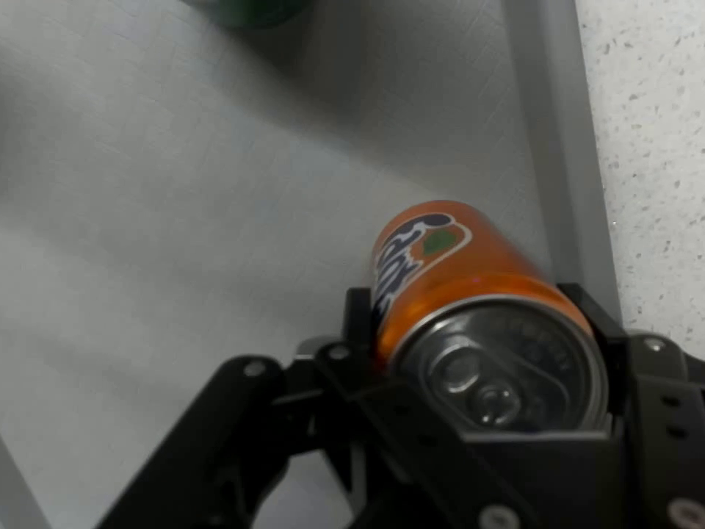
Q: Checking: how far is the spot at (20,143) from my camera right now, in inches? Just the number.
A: 8.5
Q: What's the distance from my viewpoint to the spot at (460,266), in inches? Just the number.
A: 5.6
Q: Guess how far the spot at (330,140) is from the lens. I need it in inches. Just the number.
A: 8.3
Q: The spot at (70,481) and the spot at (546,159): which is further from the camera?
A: spot at (70,481)
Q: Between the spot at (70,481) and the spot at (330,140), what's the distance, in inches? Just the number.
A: 8.2
